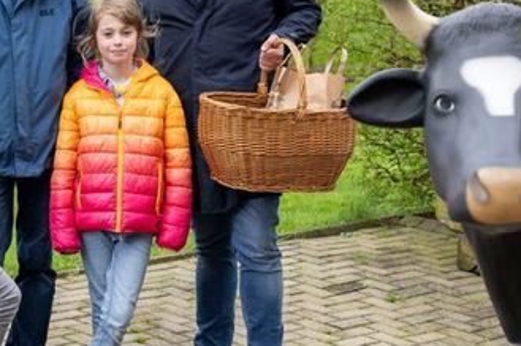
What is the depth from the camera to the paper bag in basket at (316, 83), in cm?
474.6
